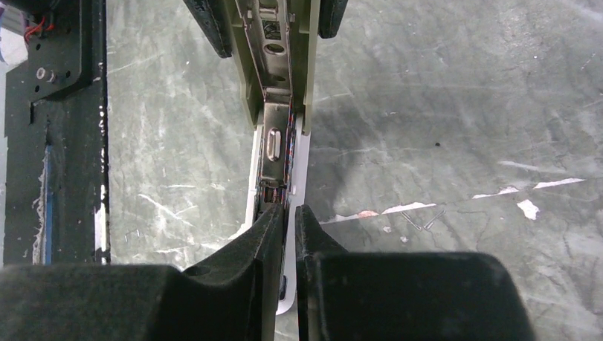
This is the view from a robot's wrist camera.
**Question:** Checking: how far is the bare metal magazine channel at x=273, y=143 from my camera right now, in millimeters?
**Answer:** 140

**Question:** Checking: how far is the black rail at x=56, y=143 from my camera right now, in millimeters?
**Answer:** 265

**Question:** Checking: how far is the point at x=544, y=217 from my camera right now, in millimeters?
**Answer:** 135

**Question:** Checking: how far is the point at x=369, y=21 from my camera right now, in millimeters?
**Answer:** 177

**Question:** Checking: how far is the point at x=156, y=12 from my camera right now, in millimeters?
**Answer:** 246

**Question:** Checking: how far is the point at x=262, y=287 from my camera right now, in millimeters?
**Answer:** 77

